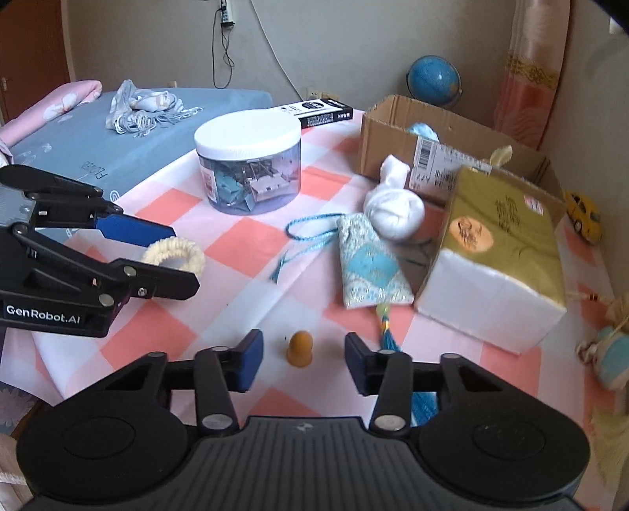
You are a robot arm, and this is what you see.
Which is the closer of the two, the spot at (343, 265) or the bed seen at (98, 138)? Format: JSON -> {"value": "spot at (343, 265)"}
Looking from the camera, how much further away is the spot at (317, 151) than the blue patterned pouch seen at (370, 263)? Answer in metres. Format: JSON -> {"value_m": 0.159}
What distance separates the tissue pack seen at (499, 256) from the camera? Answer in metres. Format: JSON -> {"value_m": 0.144}
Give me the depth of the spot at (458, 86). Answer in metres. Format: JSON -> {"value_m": 0.795}
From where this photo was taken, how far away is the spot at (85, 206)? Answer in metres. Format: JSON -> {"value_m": 0.140}
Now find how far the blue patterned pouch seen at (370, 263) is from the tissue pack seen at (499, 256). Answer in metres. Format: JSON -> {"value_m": 0.086}
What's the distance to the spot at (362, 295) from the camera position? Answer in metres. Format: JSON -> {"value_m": 0.178}
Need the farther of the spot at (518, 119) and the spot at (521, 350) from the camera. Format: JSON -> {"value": "spot at (518, 119)"}
